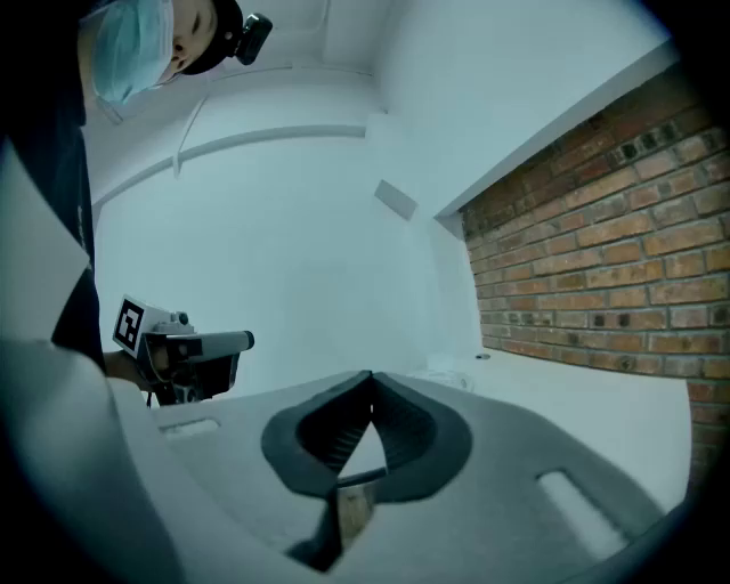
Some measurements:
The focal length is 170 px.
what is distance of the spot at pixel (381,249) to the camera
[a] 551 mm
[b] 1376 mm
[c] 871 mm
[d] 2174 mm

c

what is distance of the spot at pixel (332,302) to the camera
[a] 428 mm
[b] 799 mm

b

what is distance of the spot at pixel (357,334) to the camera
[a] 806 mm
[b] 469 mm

a

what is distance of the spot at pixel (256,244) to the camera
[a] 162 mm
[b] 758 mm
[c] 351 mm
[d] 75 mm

b

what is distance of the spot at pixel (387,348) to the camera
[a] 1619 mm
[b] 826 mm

b

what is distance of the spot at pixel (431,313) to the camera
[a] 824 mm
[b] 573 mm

a

